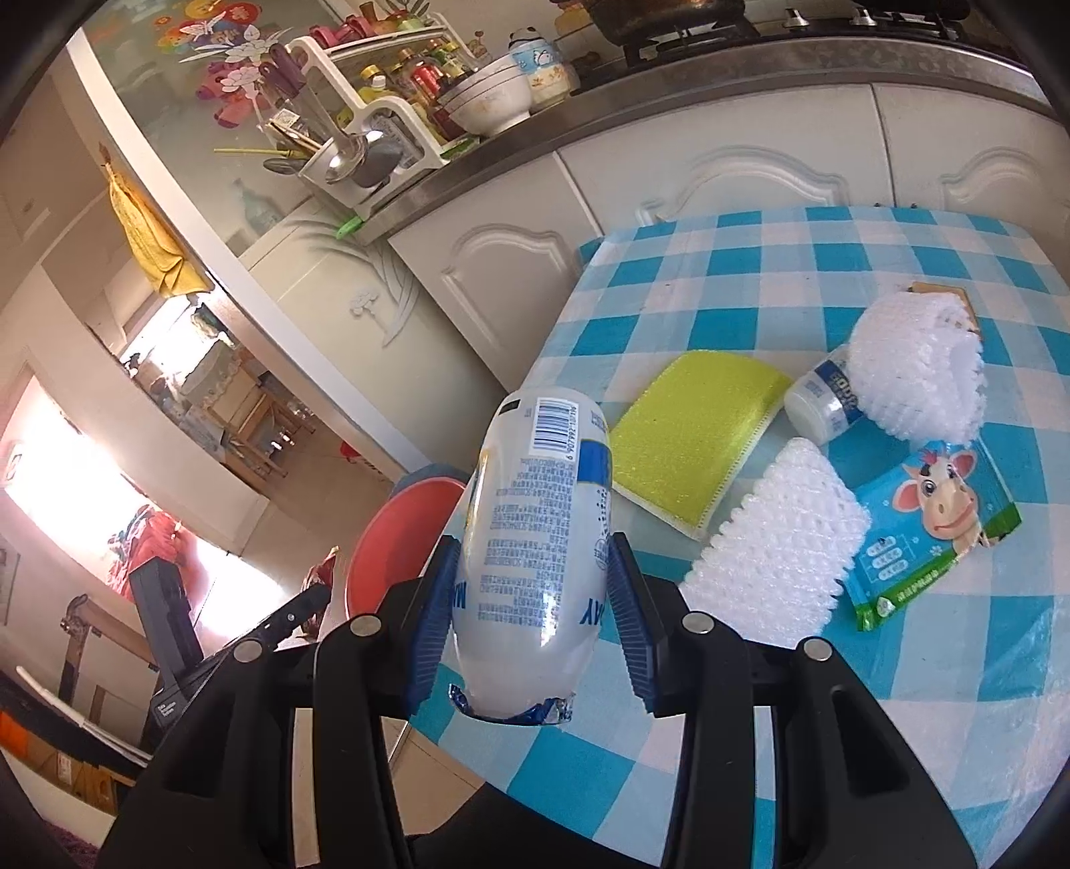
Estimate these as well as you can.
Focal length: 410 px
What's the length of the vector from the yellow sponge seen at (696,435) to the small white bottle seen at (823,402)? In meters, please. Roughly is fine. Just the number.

0.08

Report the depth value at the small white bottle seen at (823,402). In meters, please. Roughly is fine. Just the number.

0.18

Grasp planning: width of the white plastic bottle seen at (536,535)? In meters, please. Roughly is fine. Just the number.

0.04

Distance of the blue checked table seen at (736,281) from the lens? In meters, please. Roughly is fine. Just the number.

0.33

